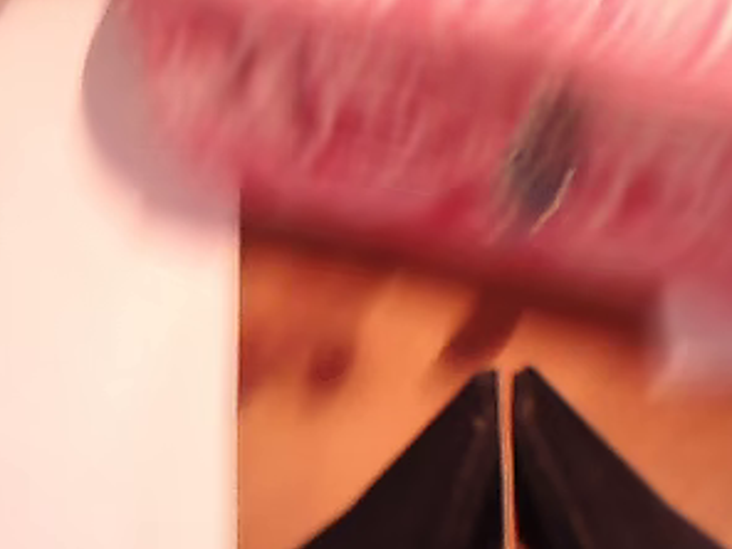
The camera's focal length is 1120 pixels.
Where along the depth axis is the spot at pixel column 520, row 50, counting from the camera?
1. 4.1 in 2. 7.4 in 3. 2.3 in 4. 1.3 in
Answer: 2. 7.4 in
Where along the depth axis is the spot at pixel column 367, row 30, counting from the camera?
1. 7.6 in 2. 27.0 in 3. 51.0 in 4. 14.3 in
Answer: 1. 7.6 in
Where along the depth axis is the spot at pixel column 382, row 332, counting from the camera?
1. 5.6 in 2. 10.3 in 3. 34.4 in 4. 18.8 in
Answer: 2. 10.3 in
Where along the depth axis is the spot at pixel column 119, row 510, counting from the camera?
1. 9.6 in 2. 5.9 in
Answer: 1. 9.6 in
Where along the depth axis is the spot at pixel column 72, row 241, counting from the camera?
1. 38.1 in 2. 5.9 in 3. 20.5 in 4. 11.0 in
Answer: 4. 11.0 in
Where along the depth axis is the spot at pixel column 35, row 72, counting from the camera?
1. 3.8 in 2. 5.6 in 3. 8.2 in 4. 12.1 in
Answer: 4. 12.1 in
